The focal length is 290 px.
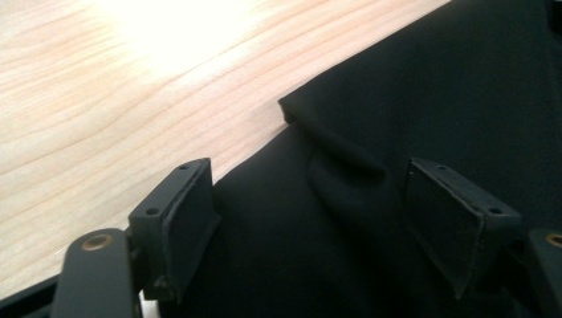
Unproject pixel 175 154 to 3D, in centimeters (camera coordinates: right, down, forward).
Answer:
(-4.6, -0.2, 12.4)

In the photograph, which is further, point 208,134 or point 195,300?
point 208,134

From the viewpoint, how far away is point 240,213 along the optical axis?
10.1 centimetres

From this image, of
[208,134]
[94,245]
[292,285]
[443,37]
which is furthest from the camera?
[443,37]

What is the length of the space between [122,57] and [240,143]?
0.079 metres

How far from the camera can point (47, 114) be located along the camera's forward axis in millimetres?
120

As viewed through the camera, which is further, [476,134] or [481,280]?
[476,134]

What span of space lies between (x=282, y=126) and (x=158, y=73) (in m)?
0.067

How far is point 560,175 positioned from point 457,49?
0.304 ft

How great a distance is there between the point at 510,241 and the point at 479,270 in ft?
0.034

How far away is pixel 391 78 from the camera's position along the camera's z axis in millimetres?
162

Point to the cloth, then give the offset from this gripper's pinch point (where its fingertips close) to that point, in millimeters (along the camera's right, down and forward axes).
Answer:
[345,158], offset (16, -8, 2)

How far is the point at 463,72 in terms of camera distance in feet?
0.582

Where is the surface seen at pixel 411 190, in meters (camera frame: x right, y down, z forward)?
(0.044, 0.010, 0.098)

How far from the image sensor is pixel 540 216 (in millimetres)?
144

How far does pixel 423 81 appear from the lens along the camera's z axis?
16.8cm

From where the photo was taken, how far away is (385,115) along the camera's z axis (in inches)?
5.86

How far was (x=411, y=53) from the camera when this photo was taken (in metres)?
0.171
